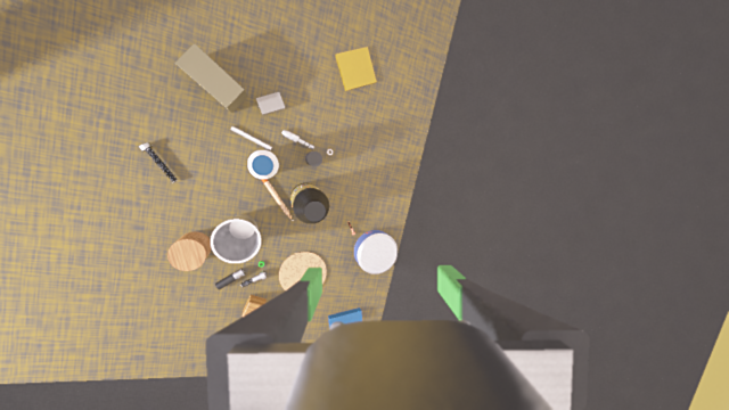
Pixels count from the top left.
Looking through the gripper camera, what's the vertical distance between the gripper's aim line and the driver bit? Don't use digits.
Up one hundred thirty-eight millimetres
Looking through the gripper camera, what's the vertical distance between the gripper's aim line and the bottle at 263,164? Don't use digits.
Up eighty-eight millimetres
Looking through the gripper camera, what's the vertical distance between the gripper's aim line and the plug? Don't use digits.
Up one hundred forty-one millimetres
Looking through the gripper camera, what's the vertical distance between the gripper's aim line and the pen? Don't use digits.
Up thirty-eight millimetres
Looking through the gripper camera, what's the vertical distance between the gripper's aim line and the bottle at 309,203? Don't use digits.
Up thirty-three millimetres
